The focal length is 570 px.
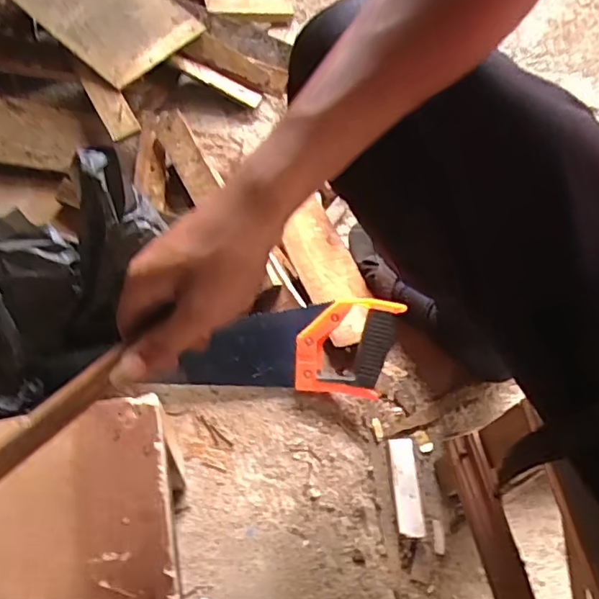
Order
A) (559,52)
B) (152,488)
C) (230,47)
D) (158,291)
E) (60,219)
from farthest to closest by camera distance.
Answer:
1. (559,52)
2. (230,47)
3. (60,219)
4. (152,488)
5. (158,291)

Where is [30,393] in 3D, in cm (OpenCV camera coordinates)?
(-30.7, 10.8, 62.8)

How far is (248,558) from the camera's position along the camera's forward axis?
0.593 metres

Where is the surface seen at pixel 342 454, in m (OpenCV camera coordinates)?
(0.048, 0.181, 0.673)

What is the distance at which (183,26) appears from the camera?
90.4 cm

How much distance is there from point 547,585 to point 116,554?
48.5 cm

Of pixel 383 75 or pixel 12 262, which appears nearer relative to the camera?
pixel 383 75

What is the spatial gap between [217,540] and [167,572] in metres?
0.217

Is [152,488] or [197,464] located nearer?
[152,488]

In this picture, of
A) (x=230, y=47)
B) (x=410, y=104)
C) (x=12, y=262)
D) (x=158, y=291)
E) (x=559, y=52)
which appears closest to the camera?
(x=158, y=291)

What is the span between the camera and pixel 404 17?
0.327 meters

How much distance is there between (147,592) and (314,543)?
261 mm

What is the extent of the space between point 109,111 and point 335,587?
0.686 m

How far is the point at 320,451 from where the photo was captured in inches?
26.27

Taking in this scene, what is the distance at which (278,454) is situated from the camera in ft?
2.149

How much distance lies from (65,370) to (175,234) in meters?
0.412

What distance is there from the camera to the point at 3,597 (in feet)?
1.213

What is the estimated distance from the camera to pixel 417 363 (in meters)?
0.750

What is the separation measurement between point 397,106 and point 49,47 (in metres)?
0.728

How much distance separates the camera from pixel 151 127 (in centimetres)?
81.9

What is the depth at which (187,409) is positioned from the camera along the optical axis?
674 mm

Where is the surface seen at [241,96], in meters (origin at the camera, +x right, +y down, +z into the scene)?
(-0.096, -0.332, 0.921)

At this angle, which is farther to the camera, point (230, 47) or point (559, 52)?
point (559, 52)
